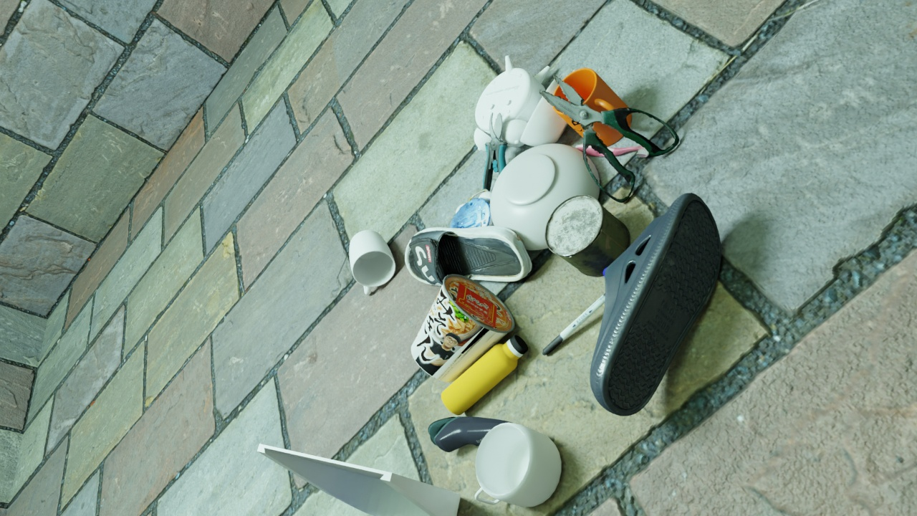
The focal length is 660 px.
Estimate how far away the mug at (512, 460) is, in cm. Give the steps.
Edges: (474, 465), (561, 465)
Physical span across the line of sight: about 10.9 cm
Apparent span = 561 - 474 = 87 px
Depth = focal length * physical span / apparent span = 660 * 10.9 / 87 = 82.7 cm
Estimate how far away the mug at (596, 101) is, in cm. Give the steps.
Edges: (563, 78), (621, 139)
Physical span across the line of sight: about 12.2 cm
Apparent span = sqrt((621 - 563)^2 + (139 - 78)^2) = 84 px
Depth = focal length * physical span / apparent span = 660 * 12.2 / 84 = 95.9 cm
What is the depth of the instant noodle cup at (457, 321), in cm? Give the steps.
Edges: (485, 287), (440, 381)
Physical span across the line of sight: about 15.3 cm
Apparent span = sqrt((485 - 440)^2 + (381 - 287)^2) = 104 px
Depth = focal length * physical span / apparent span = 660 * 15.3 / 104 = 97.1 cm
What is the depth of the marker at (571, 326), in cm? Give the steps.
Edges: (542, 354), (605, 297)
Physical span across the line of sight: about 11.2 cm
Apparent span = sqrt((605 - 542)^2 + (354 - 297)^2) = 85 px
Depth = focal length * physical span / apparent span = 660 * 11.2 / 85 = 87.0 cm
